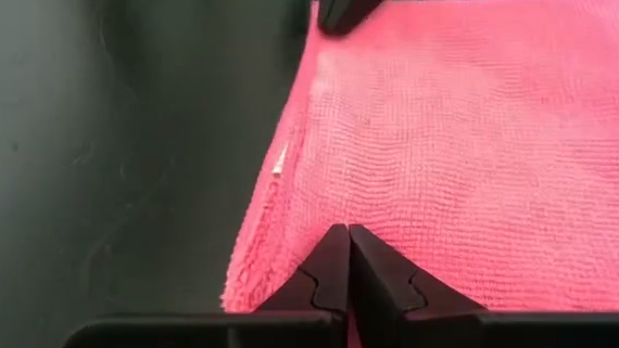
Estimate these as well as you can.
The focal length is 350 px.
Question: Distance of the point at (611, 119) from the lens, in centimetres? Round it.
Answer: 13 centimetres

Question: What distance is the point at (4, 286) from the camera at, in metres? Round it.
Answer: 0.12 metres

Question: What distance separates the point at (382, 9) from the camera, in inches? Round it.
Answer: 7 inches

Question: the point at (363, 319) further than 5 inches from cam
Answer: no

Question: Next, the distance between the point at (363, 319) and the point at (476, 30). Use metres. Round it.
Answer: 0.14 metres

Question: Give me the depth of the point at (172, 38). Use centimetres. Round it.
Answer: 18 centimetres

